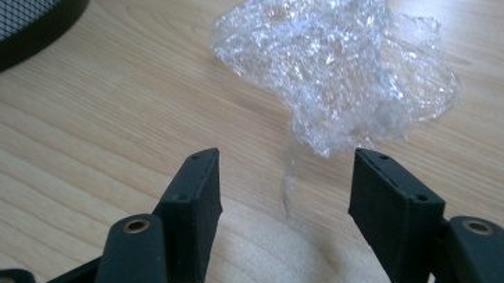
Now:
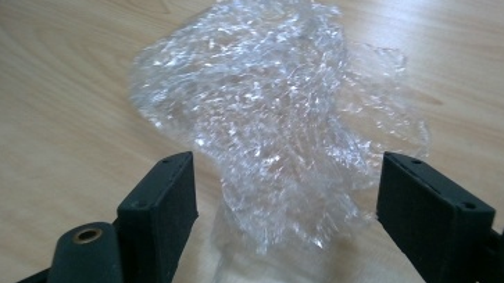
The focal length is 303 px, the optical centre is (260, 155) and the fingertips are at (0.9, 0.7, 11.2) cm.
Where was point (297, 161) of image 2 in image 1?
[348, 95]
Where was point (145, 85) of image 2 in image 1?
[225, 40]
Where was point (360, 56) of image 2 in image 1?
[399, 23]
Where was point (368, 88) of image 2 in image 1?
[406, 47]
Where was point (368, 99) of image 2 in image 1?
[406, 54]
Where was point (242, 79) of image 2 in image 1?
[303, 36]
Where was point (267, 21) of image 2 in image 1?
out of view
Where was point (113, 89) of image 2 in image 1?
[192, 50]
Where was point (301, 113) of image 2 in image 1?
[352, 60]
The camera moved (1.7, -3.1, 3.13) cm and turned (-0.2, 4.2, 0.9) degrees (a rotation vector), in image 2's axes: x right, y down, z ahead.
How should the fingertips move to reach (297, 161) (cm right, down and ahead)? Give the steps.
Match in image 1: (348, 95)
Lens distortion: small
Without the rotation = (348, 95) rotated by (0.2, -4.2, -0.9) degrees = (323, 94)
Shift in y = 94 − 161 = -67 px
Pixels from centre = 94 − 155 = -61 px
Depth = (focal length × move down − pixels from centre × move ahead) / shift = (303 × (-3.1) − (-61) × 3.13) / (-67) = (-939.3 − (-190.93)) / (-67) = -748.37 / (-67) = 11.2 cm
Right of the camera = (x − centre x) × depth / focal length = (297 − 260) × 11.2 / 303 = 1.4 cm
Down from the camera = (y − centre y) × depth / focal length = (161 − 155) × 11.2 / 303 = 0.2 cm
Offset = (right, down, depth) − fingertips = (1.4, 0.2, 11.2) − (0.9, 0.7, 11.2) = (0.5, -0.5, 0.0) cm
Between the fingers? yes
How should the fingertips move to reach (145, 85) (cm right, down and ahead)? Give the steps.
Match in image 1: (225, 40)
Lens distortion: small
Without the rotation = (225, 40) rotated by (0.2, -4.2, -0.9) degrees = (200, 38)
Shift in x = 200 − 145 = 55 px
Pixels from centre = 200 − 260 = -60 px
Depth = (focal length × move right − pixels from centre × move ahead) / shift = (303 × 1.7 − (-60) × 3.13) / 55 = (515.1 − (-187.8)) / 55 = 702.9 / 55 = 12.8 cm
Right of the camera = (x − centre x) × depth / focal length = (145 − 260) × 12.8 / 303 = -4.9 cm
Down from the camera = (y − centre y) × depth / focal length = (85 − 155) × 12.8 / 303 = -3.0 cm
Offset = (right, down, depth) − fingertips = (-4.9, -3.0, 12.8) − (0.9, 0.7, 11.2) = (-5.8, -3.7, 1.6) cm
Between the fingers? no
